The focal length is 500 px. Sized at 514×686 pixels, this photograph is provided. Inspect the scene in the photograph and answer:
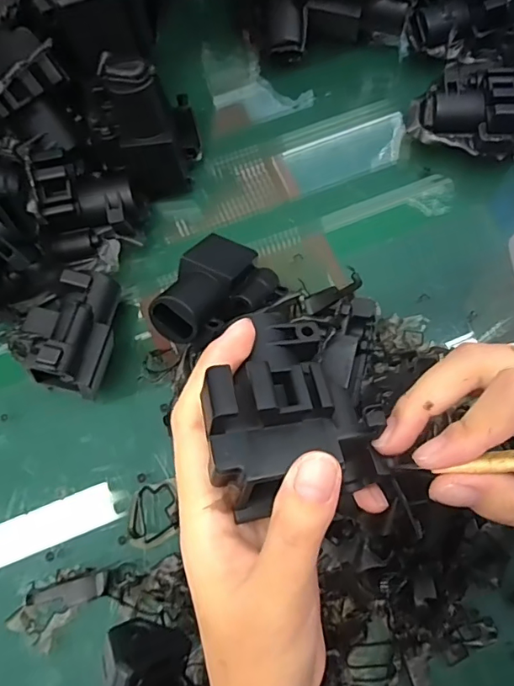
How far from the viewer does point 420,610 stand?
262mm

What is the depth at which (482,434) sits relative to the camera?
0.498 feet

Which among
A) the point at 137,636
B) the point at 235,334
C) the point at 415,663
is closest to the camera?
the point at 235,334

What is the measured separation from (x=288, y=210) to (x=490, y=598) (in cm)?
51.6

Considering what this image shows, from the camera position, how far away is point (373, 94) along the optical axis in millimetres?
419

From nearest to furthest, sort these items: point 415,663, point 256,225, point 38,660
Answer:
point 415,663
point 38,660
point 256,225

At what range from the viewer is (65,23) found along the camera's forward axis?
0.29 meters

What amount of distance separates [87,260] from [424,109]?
0.24 m

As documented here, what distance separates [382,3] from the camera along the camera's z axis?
1.111 feet

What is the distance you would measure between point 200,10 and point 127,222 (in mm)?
224

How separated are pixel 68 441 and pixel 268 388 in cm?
20.3

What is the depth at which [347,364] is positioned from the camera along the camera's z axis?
272 millimetres

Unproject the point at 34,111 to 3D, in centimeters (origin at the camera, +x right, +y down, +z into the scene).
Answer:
(-13.0, -14.1, 32.2)

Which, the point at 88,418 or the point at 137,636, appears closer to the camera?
the point at 137,636

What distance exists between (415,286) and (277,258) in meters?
0.27

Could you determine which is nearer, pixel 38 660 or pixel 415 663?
pixel 415 663

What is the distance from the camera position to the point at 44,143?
32.5cm

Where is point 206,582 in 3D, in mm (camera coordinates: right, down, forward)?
(-15, 81, 176)

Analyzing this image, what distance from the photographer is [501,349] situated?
0.17 metres

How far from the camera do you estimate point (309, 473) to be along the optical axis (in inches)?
6.09

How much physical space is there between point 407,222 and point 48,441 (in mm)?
661

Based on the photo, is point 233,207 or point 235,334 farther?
point 233,207

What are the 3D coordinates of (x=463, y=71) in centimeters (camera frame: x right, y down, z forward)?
(15.0, -19.4, 33.5)
